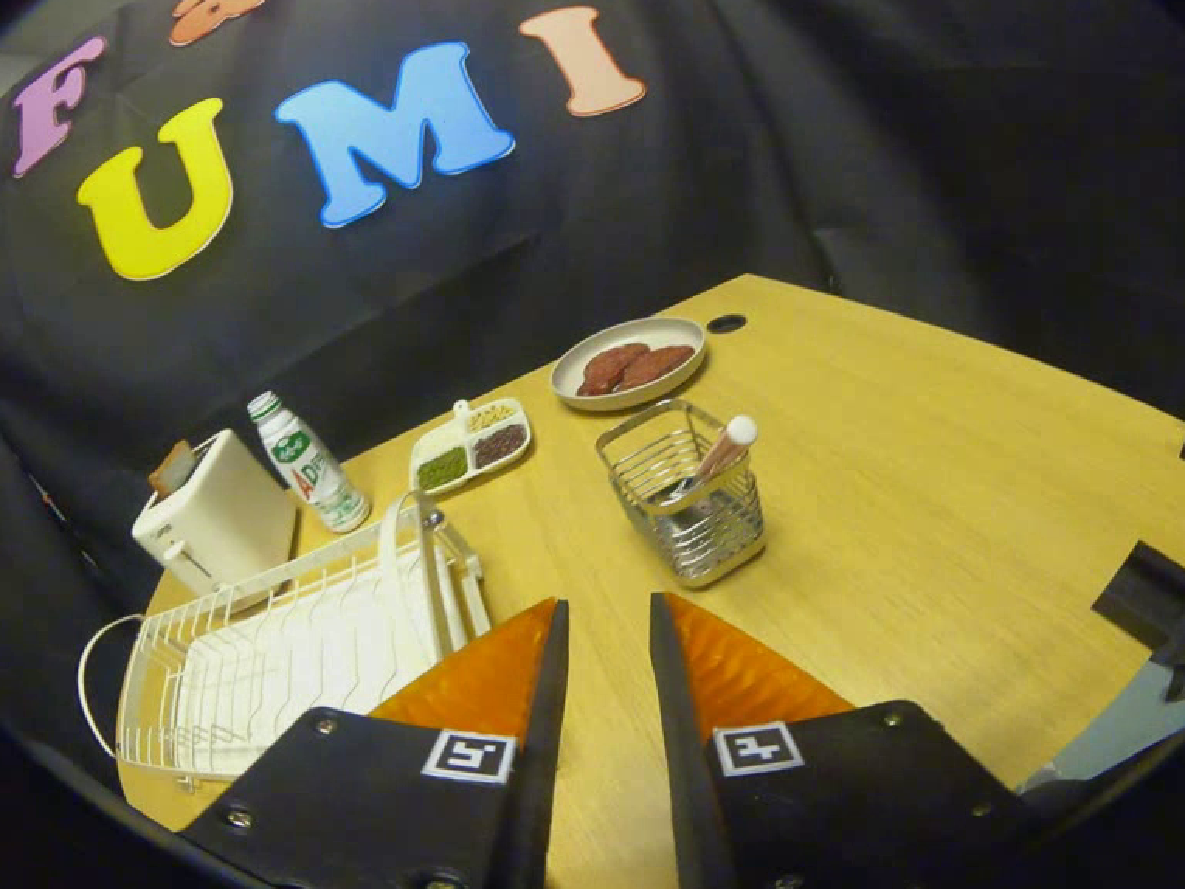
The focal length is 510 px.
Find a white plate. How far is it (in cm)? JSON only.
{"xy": [659, 331], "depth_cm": 64.9}
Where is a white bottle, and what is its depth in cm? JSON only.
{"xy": [293, 447], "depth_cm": 45.6}
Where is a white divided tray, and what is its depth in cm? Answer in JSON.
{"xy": [452, 435], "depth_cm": 61.9}
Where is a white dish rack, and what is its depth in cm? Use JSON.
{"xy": [321, 633], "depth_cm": 35.6}
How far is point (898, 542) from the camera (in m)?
0.284
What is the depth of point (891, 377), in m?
0.430
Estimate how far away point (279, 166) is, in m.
0.602
